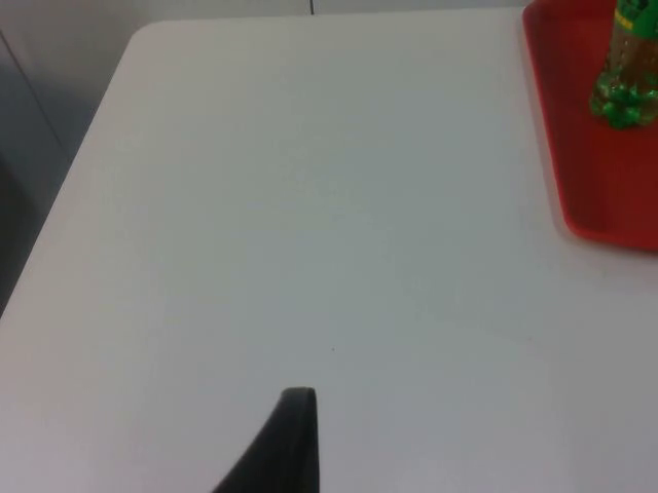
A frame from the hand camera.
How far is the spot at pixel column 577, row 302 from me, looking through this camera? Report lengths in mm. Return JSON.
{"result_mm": 461}
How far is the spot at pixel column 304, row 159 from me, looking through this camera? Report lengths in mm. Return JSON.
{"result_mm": 581}
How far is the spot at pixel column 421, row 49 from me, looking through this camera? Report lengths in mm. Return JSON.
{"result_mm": 680}
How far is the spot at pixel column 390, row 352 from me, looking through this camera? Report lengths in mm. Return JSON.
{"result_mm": 445}
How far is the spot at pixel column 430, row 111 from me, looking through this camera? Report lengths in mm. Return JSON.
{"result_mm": 612}
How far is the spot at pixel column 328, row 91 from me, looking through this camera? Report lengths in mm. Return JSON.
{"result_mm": 645}
